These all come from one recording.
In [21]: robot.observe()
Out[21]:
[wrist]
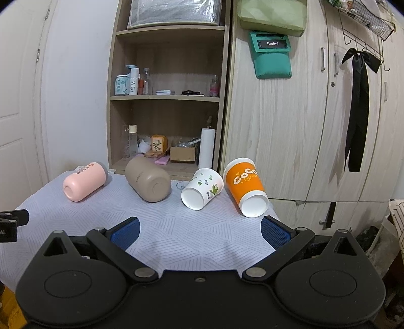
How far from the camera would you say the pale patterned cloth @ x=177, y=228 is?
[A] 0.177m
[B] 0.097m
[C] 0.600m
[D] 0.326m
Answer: [D]
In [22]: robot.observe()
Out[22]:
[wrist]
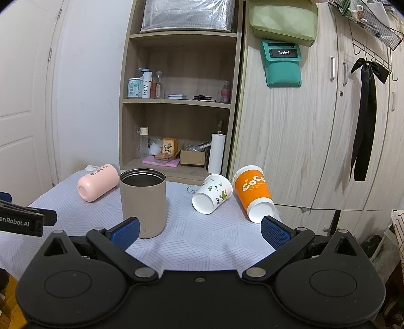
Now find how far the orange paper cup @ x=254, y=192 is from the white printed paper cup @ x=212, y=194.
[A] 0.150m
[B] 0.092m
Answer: [B]
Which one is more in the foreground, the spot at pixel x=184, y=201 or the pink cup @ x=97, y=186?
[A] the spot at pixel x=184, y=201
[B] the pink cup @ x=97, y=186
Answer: [B]
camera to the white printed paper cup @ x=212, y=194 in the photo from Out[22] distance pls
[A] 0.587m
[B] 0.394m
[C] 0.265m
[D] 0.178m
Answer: [B]
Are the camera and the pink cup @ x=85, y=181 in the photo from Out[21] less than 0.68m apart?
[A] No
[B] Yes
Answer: [B]
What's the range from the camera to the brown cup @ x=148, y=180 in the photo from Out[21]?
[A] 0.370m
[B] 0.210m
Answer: [A]
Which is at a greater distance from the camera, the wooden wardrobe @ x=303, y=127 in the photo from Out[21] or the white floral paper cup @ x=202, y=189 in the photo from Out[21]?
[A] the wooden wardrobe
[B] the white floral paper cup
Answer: [A]
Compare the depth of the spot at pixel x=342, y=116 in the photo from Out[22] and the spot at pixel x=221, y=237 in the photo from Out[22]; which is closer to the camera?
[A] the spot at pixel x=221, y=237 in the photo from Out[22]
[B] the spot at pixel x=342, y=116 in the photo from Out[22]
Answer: [A]
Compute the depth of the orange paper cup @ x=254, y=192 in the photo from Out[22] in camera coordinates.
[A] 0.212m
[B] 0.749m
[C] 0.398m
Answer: [C]
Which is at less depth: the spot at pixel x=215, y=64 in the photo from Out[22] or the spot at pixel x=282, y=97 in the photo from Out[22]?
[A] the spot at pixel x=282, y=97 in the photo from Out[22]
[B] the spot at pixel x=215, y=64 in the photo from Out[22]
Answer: [A]
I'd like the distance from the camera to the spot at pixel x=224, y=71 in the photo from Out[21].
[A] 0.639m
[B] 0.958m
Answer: [A]
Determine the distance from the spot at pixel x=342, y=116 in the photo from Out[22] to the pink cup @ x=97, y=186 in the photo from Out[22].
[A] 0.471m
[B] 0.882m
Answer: [B]
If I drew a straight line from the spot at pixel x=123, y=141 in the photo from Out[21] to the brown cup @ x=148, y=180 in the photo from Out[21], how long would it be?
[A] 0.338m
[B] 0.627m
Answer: [B]
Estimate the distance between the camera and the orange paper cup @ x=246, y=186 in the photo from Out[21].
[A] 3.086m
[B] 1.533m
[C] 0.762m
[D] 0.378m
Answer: [D]
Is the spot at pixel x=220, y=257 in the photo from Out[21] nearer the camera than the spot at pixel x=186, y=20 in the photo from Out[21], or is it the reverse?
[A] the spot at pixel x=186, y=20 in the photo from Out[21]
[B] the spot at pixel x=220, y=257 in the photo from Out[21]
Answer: [B]
